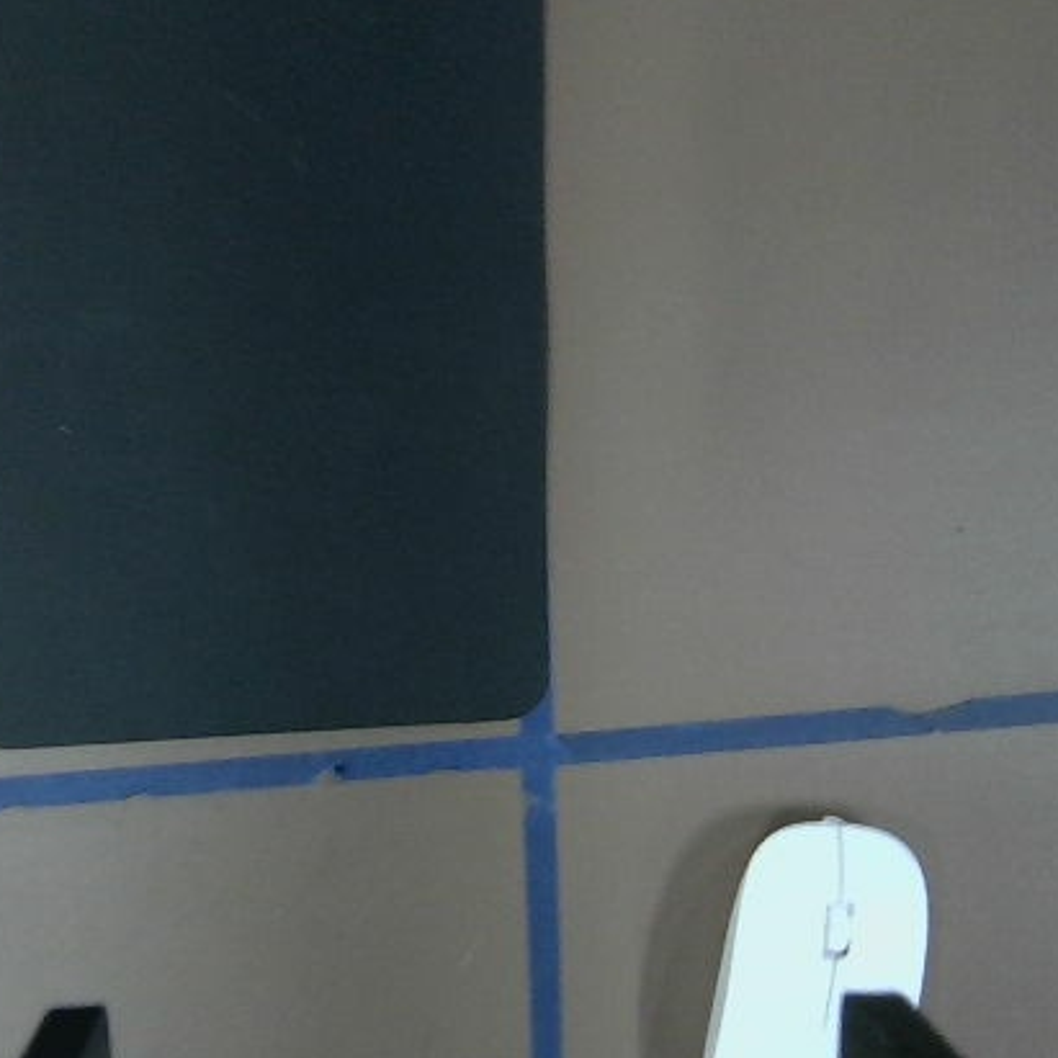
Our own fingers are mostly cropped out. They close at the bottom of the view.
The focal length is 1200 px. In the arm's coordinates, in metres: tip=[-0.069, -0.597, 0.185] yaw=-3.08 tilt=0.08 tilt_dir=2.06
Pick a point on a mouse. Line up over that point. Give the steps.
Mouse: pixel (827, 922)
Going straight down, the gripper lands at: (400, 682)
Error right in the image ≈ 0.120 m
Error up in the image ≈ -0.071 m
Image right, in the arm's axes = (cos(yaw), sin(yaw)) = (cos(-3.08), sin(-3.08)) = (-0.998, -0.062)
Image up, in the arm's axes = (-sin(yaw), cos(yaw)) = (0.062, -0.998)
Move = error right × image right + error up × image up = 0.120 × (-0.998, -0.062) + (-0.071) × (0.062, -0.998) = (-0.124, 0.063) m
Goal = tip + move = (-0.069, -0.597) + (-0.124, 0.063) = (-0.193, -0.534) m
Length of the move = √((-0.124)² + 0.063²) = 0.139 m
Lined up before moving (within 0.02 m)? 0.139 ≥ 0.02, so no
